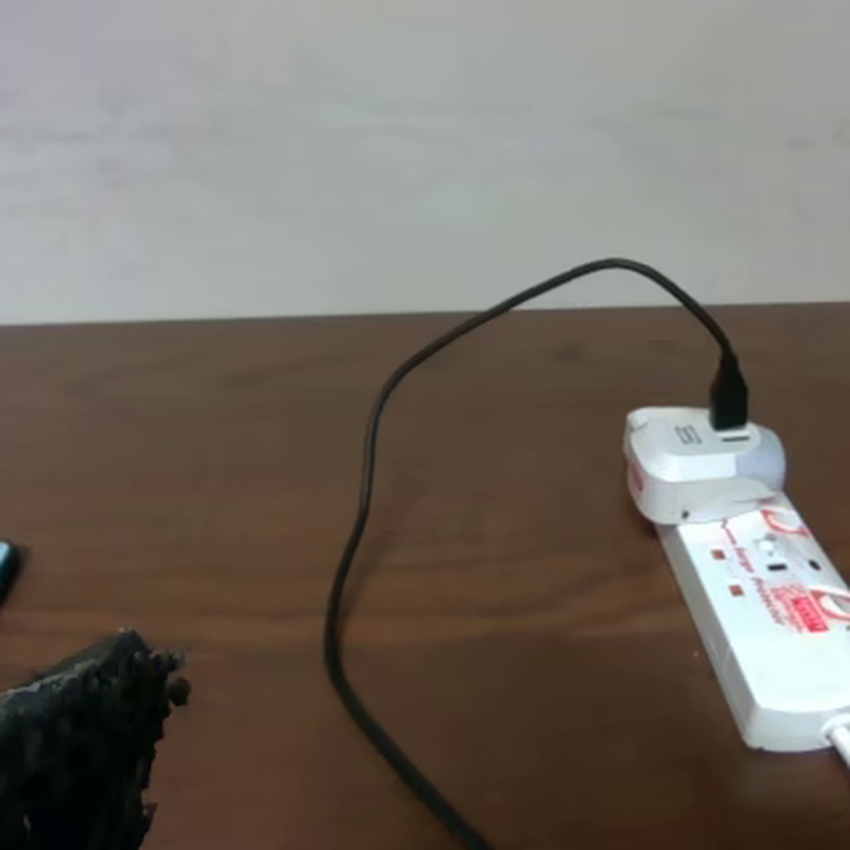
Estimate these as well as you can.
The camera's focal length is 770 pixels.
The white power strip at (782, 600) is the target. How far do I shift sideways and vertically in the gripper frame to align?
The alignment correction needed for the white power strip at (782, 600) in the gripper's own frame is 0.102 m to the right and 0.123 m down.

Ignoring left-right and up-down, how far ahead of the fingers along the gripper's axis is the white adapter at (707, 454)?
Along the gripper's pointing direction, the white adapter at (707, 454) lies ahead of the fingertips by 0.236 m.

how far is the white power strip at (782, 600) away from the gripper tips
Distance from the claw tips to the white power strip at (782, 600) is estimated at 0.242 m.

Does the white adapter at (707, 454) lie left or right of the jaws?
Relative to the end effector, the white adapter at (707, 454) falls on the right.

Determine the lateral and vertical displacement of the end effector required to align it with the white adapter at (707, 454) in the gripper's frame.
To line the gripper up with the white adapter at (707, 454) in its own frame, it should move 0.079 m to the right and 0.085 m down.

